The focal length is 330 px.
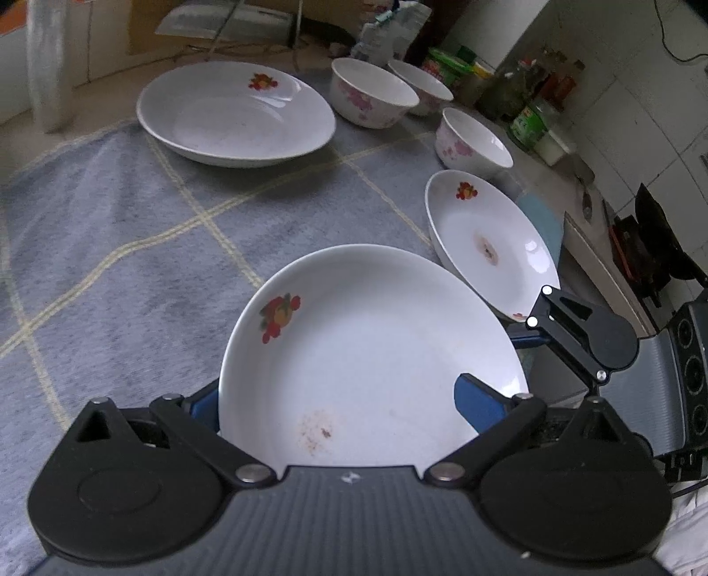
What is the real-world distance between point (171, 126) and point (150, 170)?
5.5 centimetres

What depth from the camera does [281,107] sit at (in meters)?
0.298

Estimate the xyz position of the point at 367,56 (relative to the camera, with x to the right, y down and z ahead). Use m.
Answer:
(0.027, -0.421, 0.466)

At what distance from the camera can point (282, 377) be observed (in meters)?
0.155

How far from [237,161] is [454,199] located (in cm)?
22.5

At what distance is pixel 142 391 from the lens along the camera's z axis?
14.4cm

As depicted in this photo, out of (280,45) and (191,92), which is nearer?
(191,92)

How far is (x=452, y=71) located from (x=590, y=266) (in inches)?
19.00

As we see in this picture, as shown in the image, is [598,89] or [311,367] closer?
[311,367]

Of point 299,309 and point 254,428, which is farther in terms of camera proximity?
point 299,309

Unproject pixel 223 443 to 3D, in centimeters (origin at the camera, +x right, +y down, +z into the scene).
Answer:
(-3.1, 3.6, 7.2)

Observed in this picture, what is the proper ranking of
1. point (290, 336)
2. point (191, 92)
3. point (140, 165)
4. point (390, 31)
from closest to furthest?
point (290, 336) < point (140, 165) < point (191, 92) < point (390, 31)

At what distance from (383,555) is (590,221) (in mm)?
814

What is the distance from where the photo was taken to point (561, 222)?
1.614ft

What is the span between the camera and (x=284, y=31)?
11.98 inches

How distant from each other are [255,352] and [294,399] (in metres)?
0.032

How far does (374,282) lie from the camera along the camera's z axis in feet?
0.628

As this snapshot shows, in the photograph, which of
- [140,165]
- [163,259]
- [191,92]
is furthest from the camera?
[191,92]

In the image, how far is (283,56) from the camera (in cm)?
38.8

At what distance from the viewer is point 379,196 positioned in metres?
0.300

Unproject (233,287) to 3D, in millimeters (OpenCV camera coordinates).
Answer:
(-73, -6, 198)

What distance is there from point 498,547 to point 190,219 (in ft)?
0.776

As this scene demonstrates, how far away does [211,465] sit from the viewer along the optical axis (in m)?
0.063
